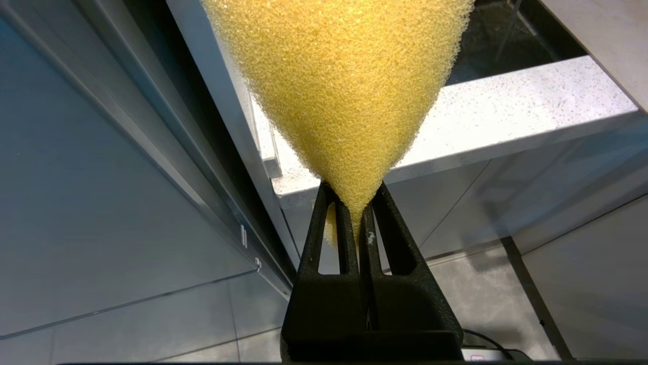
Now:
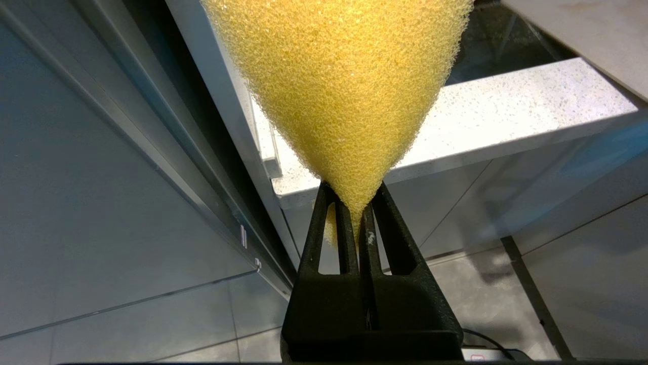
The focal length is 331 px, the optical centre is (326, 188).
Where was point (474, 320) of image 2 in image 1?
[473, 321]
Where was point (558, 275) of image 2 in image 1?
[557, 275]
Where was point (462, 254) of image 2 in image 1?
[462, 255]
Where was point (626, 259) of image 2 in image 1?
[625, 259]
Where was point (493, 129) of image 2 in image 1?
[492, 128]
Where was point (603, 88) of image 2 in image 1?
[601, 89]
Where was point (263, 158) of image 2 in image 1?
[263, 158]
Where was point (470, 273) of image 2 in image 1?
[469, 273]
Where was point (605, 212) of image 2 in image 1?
[604, 212]
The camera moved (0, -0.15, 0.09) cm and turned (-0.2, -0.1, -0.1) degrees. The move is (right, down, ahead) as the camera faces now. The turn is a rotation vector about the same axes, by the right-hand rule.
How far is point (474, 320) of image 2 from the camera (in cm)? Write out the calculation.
In image 1: (473, 321)
Lens distortion: small
Without the rotation = (473, 321) rotated by (0.2, 0.1, 0.1) degrees = (473, 320)
Disparity in x = 473 - 474 = -1 px, too small to triangulate
Depth by eye ~ 102.7 cm
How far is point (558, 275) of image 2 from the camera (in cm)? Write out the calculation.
In image 1: (557, 275)
Lens distortion: small
Without the rotation = (557, 275) rotated by (0.2, 0.1, 0.1) degrees = (557, 274)
Disparity in x = 557 - 558 = -1 px, too small to triangulate
Depth by eye ~ 89.0 cm
